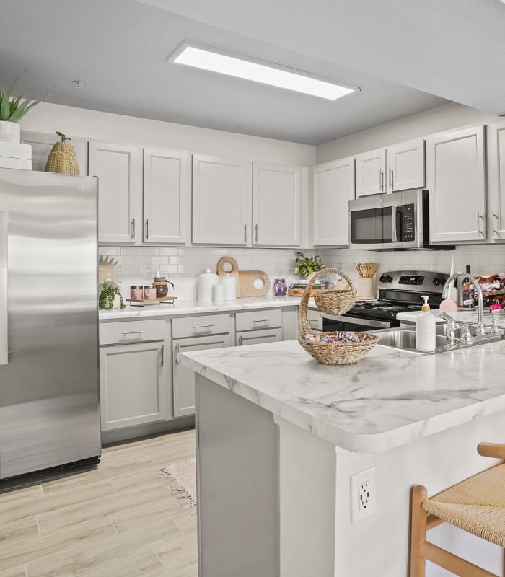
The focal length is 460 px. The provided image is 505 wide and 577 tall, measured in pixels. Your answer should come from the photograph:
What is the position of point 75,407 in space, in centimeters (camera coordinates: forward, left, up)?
(279, 108, -73)

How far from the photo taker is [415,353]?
172cm

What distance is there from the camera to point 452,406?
109cm

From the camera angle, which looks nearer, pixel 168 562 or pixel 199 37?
pixel 168 562

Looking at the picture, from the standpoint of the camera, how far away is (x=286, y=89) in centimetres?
323

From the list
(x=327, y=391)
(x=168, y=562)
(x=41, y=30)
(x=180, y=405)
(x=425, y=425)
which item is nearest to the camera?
(x=425, y=425)

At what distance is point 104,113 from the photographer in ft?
12.1

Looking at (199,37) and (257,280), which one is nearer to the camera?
(199,37)

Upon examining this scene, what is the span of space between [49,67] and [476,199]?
2.90 m

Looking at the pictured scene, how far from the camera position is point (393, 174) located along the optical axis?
3.63 m

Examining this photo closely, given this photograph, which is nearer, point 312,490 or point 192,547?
point 312,490

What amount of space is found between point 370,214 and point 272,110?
1.16 m

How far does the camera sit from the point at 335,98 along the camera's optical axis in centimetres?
331

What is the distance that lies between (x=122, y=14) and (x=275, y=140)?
2.45 metres

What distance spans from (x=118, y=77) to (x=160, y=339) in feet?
5.95

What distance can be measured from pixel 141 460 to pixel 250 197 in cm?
235

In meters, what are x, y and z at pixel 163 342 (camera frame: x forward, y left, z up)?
(3.37, 0.66, -0.40)

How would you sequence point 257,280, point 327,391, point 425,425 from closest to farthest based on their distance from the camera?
point 425,425
point 327,391
point 257,280

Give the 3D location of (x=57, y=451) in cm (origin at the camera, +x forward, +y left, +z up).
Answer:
(274, 117, -98)

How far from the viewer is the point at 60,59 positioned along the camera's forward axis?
2752mm

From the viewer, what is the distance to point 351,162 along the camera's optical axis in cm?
399

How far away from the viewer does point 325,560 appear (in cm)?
109

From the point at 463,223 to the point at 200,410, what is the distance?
238 centimetres
